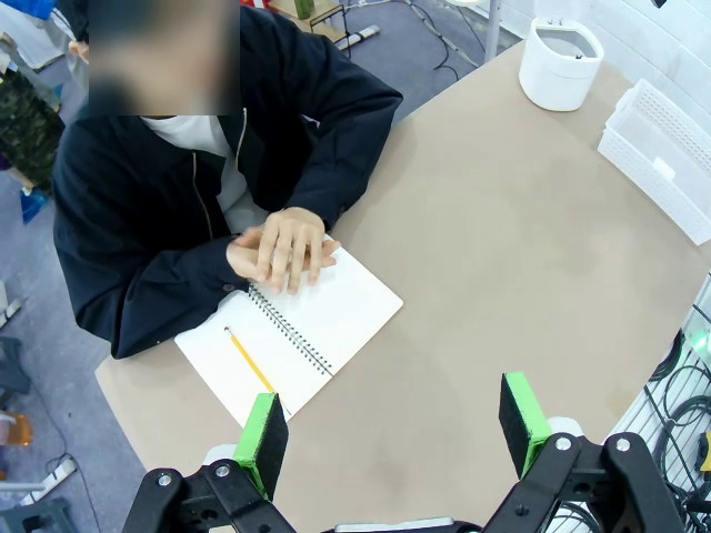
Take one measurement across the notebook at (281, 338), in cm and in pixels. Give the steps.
True span ≈ 28.5 cm
Endpoints: (214, 393), (368, 270)
Apparent span = √((368 − 214)² + (393 − 270)²) = 197 px
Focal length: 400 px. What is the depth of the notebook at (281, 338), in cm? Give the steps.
Distance from the camera = focal length × true span / apparent span = 400 × 28.5 / 197 = 57.9 cm
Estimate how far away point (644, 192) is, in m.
0.579
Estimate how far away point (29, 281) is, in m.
1.631
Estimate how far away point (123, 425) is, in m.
0.531
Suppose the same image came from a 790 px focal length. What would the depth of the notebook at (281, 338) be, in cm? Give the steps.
Distance from the camera = focal length × true span / apparent span = 790 × 28.5 / 197 = 114.3 cm
